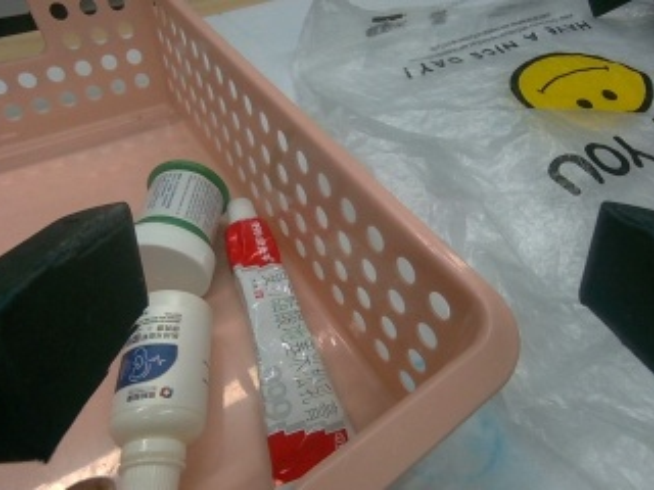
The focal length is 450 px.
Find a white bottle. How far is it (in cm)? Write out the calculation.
Location: (162, 384)
Edge pixels: (116, 386), (208, 395)
Span in the image = √((208 − 116)² + (395 − 386)²) = 92 px
Physical span ≈ 3.0 cm
Depth = focal length × physical span / span in the image = 450 × 3.0 / 92 = 14.7 cm
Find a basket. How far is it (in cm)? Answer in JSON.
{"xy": [43, 131], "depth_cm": 27.0}
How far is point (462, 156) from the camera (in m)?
0.280
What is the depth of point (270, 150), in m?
0.185
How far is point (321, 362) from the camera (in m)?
0.176
